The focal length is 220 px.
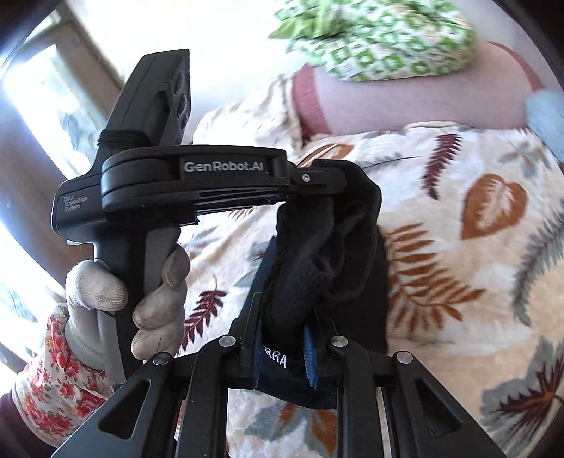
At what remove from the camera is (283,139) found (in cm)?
50.8

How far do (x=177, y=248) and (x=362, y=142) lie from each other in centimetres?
46.1

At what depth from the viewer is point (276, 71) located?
2.550 ft

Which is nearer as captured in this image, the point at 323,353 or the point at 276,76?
the point at 323,353

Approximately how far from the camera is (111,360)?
92 mm

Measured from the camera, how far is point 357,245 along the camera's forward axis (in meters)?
0.134

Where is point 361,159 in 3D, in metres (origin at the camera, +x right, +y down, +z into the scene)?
(0.165, -0.167, 0.387)

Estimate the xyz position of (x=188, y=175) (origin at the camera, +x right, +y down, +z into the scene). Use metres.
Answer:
(-0.032, -0.024, 0.071)

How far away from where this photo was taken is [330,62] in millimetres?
350

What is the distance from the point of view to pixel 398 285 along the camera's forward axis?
0.691 ft

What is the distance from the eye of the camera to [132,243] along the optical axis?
0.294 ft

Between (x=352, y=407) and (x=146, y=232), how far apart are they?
0.111m

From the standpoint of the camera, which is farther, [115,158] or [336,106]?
[336,106]

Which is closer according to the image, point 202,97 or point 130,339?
point 130,339

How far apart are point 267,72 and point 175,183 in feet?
3.553

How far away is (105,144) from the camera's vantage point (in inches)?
2.74

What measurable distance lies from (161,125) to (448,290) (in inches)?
10.57
